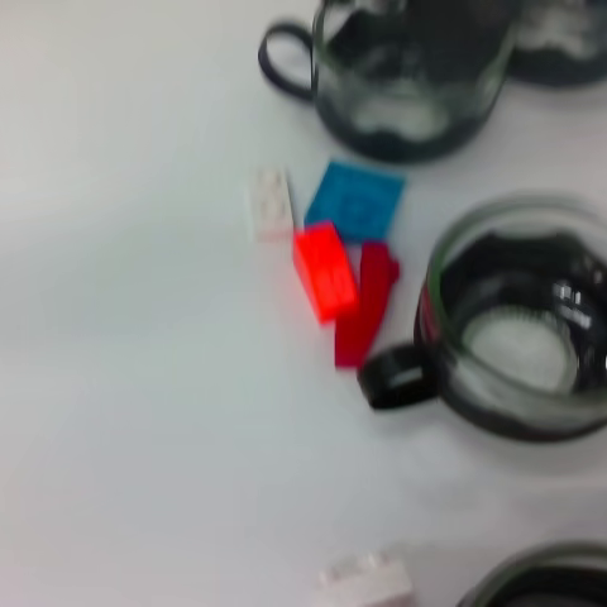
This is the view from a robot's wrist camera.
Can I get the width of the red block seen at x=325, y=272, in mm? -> 18
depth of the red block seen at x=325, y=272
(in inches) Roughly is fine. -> 11
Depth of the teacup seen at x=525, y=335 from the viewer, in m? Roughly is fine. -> 0.27
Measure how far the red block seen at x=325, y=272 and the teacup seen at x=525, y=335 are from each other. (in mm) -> 74
